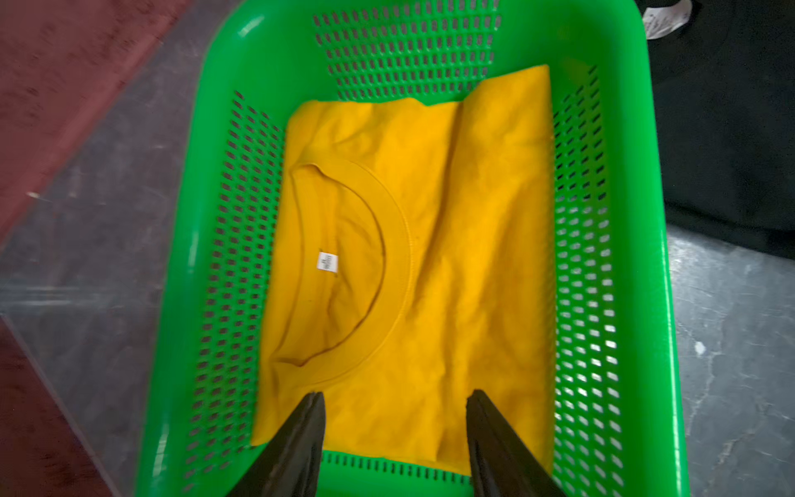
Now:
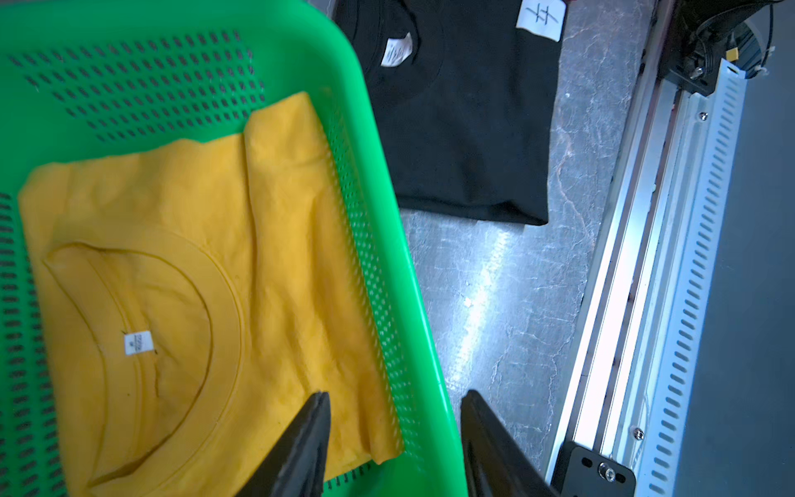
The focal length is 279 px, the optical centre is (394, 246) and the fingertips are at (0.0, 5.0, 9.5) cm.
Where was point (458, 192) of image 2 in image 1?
[725, 203]
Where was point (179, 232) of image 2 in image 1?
[382, 181]
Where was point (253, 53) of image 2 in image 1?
[501, 20]
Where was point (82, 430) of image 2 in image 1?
[276, 314]
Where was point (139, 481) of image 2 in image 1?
[300, 373]
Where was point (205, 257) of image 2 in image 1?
[397, 210]
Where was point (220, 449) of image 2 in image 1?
[360, 383]
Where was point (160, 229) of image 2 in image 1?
[369, 173]
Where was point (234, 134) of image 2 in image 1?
[452, 102]
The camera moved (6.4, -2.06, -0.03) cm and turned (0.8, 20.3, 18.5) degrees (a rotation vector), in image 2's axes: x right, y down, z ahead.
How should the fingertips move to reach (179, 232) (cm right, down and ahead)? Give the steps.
Match in image 1: (382, 181)
Lens distortion: small
Without the rotation = (382, 181) rotated by (-0.8, -20.3, -18.5) degrees = (257, 204)
Disparity in x = 257 - 179 = 78 px
Pixels from centre = 257 - 394 = -137 px
Depth = (focal length * move right - pixels from centre * move ahead) / disparity = (279 * 6.4 - (-137) * (-0.03)) / 78 = (1785.6 - 4.11) / 78 = 1781.49 / 78 = 22.8 cm
Right of the camera ≈ -17.7 cm
Down from the camera ≈ -1.0 cm
From the fingertips = (right, down, depth) - fingertips = (-17.7, -1.0, 22.8) - (0.0, 5.0, 9.5) = (-17.7, -6.0, 13.3) cm
Between the fingers? no
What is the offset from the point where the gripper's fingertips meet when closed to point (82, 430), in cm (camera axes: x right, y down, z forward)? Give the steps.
Match in image 1: (276, 314)
Lens distortion: small
Without the rotation = (276, 314) rotated by (-0.8, -20.3, -18.5) degrees = (173, 396)
Disparity in x = 173 - 82 = 91 px
Pixels from centre = 173 - 394 = -221 px
Depth = (focal length * move right - pixels from centre * move ahead) / disparity = (279 * 6.4 - (-221) * (-0.03)) / 91 = (1785.6 - 6.63) / 91 = 1778.97 / 91 = 19.5 cm
Right of the camera ≈ -22.0 cm
Down from the camera ≈ 12.1 cm
From the fingertips = (right, down, depth) - fingertips = (-22.0, 12.1, 19.5) - (0.0, 5.0, 9.5) = (-22.0, 7.1, 10.0) cm
Between the fingers? no
